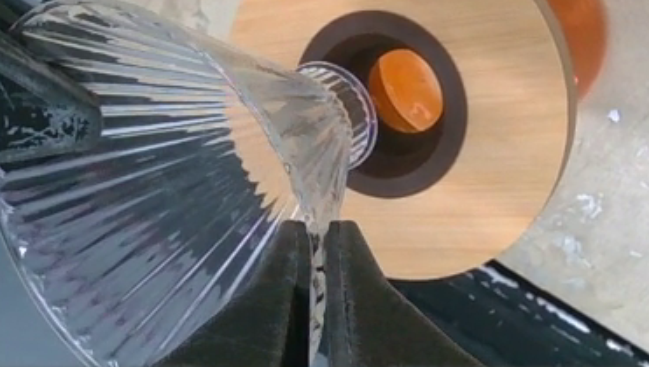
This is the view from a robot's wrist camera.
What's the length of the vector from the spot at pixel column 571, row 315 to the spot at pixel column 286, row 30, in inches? Roughly 8.8 inches.
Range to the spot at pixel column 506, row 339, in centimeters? Roughly 40.5 centimeters.
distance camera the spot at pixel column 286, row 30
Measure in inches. Roughly 9.9 inches.
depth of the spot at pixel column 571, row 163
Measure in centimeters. Roughly 36.1 centimeters.
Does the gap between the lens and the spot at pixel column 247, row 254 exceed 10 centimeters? Yes.
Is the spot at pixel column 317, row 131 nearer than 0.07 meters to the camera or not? No.
